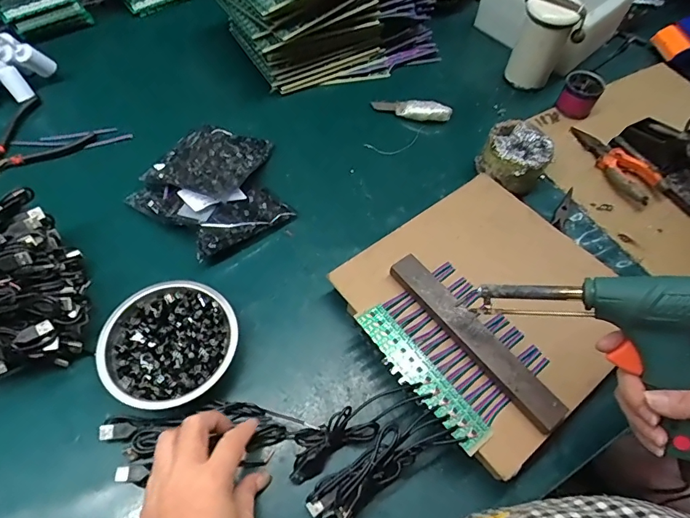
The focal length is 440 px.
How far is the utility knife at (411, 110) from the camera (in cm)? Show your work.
Opposite edges: (372, 108), (452, 112)
Real size across the view ≈ 12.3 cm
Size in the image = √((452 - 372)² + (112 - 108)²) = 80 px
Depth = focal length · real size / size in the image = 440 · 12.3 / 80 = 67.7 cm
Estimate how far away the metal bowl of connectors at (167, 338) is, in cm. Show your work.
Opposite edges: (95, 346), (237, 346)
Real size across the view ≈ 14.4 cm
Size in the image = 237 - 95 = 142 px
Depth = focal length · real size / size in the image = 440 · 14.4 / 142 = 44.6 cm
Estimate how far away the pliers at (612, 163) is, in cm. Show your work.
Opposite edges: (570, 130), (650, 198)
Real size across the view ≈ 15.2 cm
Size in the image = √((650 - 570)² + (198 - 130)²) = 105 px
Depth = focal length · real size / size in the image = 440 · 15.2 / 105 = 63.7 cm
